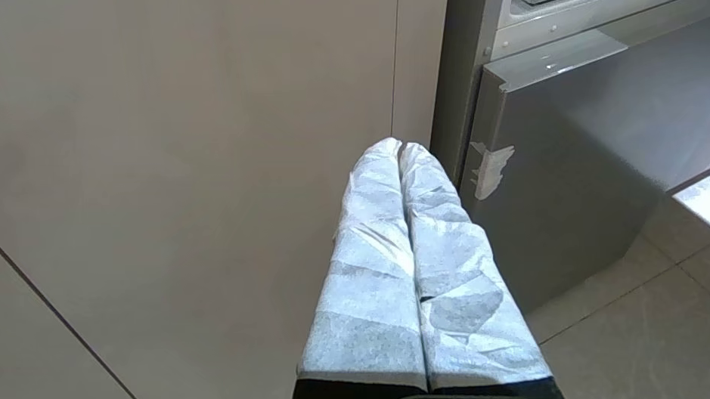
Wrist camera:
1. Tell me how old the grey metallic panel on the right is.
Can't tell its age from the photo.
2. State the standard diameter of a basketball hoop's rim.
A standard basketball rim is 18 inches (about 46 cm) in diameter.
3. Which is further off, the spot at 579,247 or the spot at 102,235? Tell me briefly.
The spot at 579,247 is deeper.
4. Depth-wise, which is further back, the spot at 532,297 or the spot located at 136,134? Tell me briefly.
That's the spot at 532,297.
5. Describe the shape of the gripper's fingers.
Long and tapered, with rounded tips.
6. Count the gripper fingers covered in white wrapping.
There are two wrapped gripper fingers.
